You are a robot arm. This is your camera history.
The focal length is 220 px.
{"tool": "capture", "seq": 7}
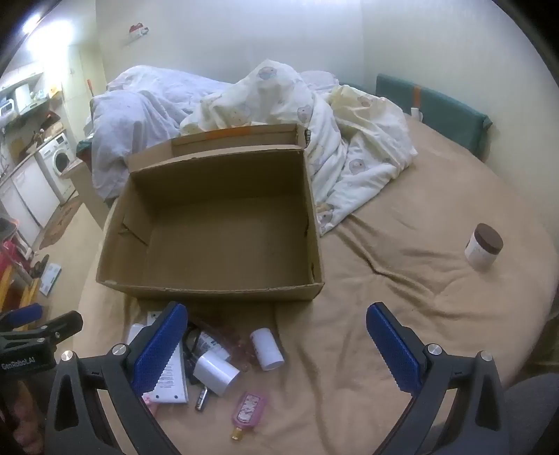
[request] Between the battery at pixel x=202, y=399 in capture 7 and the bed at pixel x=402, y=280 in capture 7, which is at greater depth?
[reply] the bed
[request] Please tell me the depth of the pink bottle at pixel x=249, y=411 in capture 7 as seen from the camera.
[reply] 17.5 centimetres
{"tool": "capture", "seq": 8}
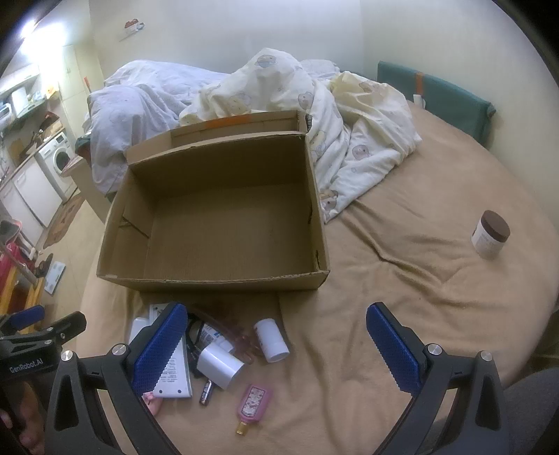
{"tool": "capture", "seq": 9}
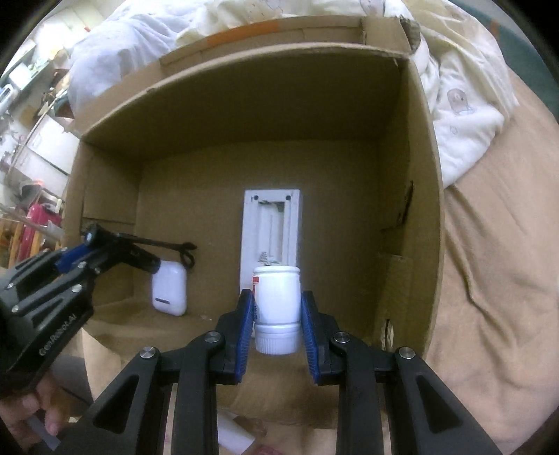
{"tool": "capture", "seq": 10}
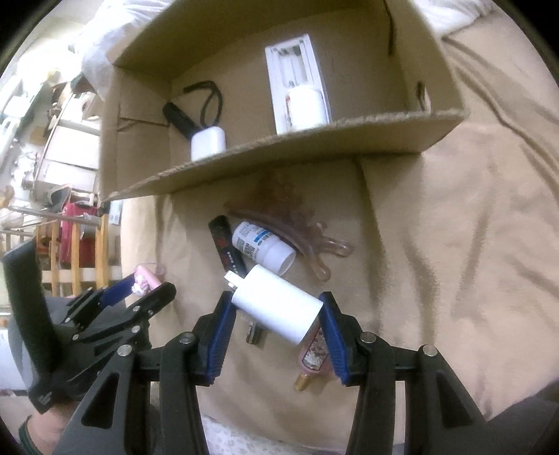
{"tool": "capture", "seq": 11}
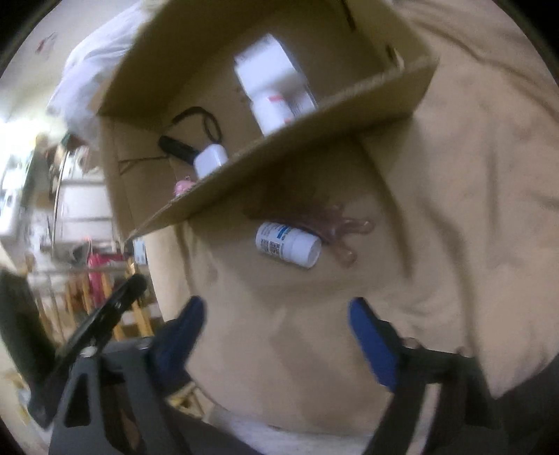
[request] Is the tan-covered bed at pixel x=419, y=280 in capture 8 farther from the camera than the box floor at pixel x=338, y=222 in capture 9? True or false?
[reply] true
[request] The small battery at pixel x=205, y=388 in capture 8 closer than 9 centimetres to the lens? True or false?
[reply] false
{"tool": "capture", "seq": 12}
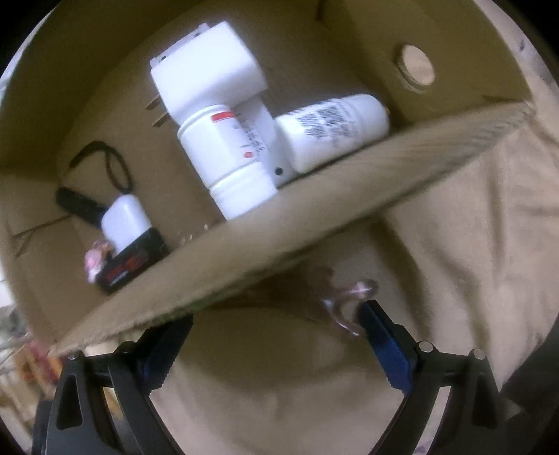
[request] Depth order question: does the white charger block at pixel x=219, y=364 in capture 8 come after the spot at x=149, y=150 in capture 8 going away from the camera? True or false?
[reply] false
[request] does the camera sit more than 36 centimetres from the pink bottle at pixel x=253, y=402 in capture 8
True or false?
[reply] false
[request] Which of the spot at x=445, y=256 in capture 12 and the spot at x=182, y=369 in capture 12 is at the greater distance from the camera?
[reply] the spot at x=182, y=369 in capture 12
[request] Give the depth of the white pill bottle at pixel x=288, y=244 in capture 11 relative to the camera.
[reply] 15.8 centimetres
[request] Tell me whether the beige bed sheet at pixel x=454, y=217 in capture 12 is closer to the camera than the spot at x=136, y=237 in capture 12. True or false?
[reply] true
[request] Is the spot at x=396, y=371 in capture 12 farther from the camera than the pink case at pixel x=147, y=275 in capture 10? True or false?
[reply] false
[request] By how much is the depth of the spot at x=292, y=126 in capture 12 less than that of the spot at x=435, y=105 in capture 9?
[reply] 9.1 centimetres
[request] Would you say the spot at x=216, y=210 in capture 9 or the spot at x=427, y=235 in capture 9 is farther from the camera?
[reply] the spot at x=216, y=210 in capture 9
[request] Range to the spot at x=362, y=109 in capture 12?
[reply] 7.2 centimetres
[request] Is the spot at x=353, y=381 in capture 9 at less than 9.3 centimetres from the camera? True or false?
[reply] true
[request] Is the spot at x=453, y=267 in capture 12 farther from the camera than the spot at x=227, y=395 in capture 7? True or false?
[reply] false
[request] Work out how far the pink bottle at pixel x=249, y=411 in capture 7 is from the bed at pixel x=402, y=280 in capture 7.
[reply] 26.5 centimetres
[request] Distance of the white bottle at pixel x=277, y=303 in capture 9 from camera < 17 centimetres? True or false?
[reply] true
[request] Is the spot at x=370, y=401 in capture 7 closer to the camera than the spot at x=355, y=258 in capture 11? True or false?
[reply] false
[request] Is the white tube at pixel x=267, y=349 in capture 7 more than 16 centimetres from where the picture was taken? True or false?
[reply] true
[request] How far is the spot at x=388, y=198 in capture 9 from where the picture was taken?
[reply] 13.5 centimetres
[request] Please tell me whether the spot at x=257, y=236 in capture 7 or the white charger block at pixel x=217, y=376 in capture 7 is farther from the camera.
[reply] the spot at x=257, y=236 in capture 7
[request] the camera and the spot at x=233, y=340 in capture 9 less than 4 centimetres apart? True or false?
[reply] false
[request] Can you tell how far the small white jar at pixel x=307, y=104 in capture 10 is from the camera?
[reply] 11.9 centimetres
